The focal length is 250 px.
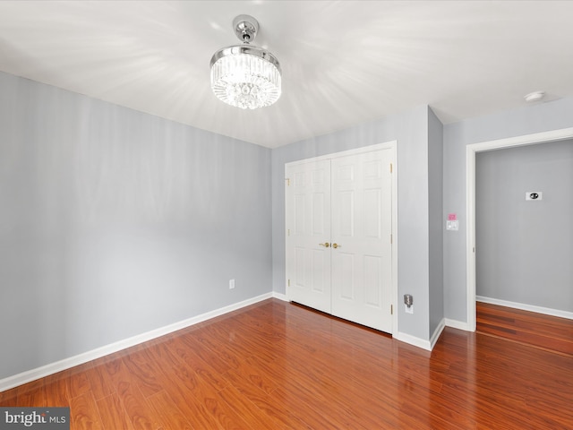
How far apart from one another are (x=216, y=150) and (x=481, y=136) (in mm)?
3215

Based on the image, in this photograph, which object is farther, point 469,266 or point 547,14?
point 469,266

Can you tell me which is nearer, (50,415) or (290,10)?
(290,10)

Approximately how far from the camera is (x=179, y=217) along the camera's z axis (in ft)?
9.75

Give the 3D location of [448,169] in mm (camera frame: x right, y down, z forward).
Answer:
(1984, -552, 3004)

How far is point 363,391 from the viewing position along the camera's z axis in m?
1.91

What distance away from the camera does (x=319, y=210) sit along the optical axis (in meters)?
3.48

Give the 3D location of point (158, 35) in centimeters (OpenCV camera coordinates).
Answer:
(-80, -112, 153)

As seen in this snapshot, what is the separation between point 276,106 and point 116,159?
1717 mm

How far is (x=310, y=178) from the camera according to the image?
3584mm

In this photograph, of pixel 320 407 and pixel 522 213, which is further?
pixel 522 213

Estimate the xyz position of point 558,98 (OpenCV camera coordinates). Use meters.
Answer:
(2.58, -1.11, 2.33)

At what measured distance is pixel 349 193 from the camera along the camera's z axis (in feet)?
10.3

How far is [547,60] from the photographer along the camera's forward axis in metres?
1.76

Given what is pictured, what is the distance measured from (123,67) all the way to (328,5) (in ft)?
5.17

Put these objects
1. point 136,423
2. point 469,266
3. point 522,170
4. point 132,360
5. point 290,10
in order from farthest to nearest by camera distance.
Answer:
point 522,170
point 469,266
point 132,360
point 136,423
point 290,10

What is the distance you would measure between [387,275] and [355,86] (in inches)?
78.9

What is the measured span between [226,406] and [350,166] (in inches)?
107

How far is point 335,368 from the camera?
2.20m

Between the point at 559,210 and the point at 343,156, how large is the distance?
2.92m

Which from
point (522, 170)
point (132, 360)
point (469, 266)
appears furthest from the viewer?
point (522, 170)

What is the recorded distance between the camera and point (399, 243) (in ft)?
8.87

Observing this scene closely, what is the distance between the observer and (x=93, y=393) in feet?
6.25
